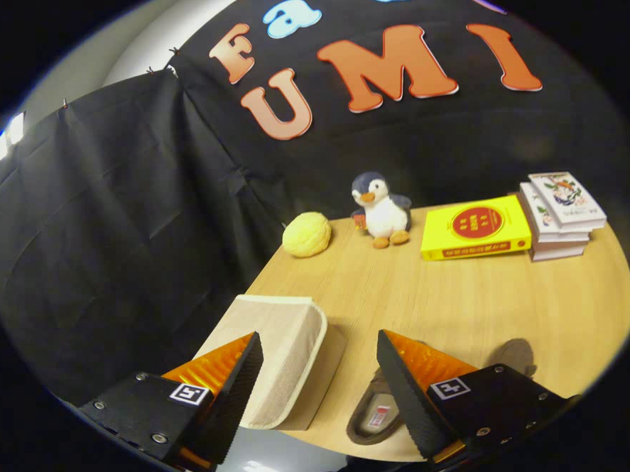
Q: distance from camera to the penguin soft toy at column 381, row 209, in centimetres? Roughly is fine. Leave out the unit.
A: 63
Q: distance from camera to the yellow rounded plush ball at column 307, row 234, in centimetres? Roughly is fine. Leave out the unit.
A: 73
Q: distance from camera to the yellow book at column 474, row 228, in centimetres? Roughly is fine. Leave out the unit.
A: 46
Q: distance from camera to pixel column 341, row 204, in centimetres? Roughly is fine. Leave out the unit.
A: 99
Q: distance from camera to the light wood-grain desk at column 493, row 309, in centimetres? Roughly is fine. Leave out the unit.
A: 33
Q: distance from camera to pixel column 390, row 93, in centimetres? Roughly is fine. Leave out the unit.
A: 55
